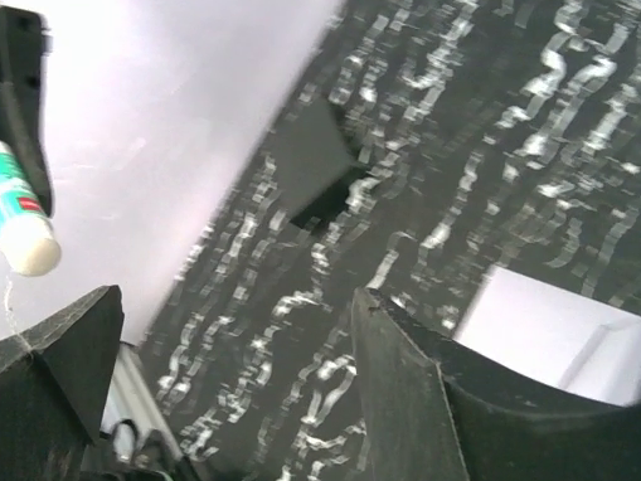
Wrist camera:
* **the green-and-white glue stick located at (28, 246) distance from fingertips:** 8.4 cm
